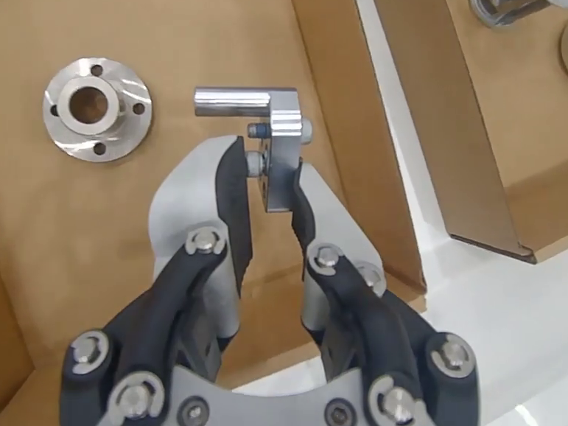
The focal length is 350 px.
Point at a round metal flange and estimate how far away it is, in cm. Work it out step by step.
Position in the image: (96, 106)
Edge pixels: (43, 109), (151, 109)
Span in the image = 151 - 43 = 108 px
Physical span: about 5.8 cm
Depth = focal length * physical span / span in the image = 350 * 5.8 / 108 = 18.8 cm
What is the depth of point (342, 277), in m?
0.09
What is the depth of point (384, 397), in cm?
6.1
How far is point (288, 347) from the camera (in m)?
0.16
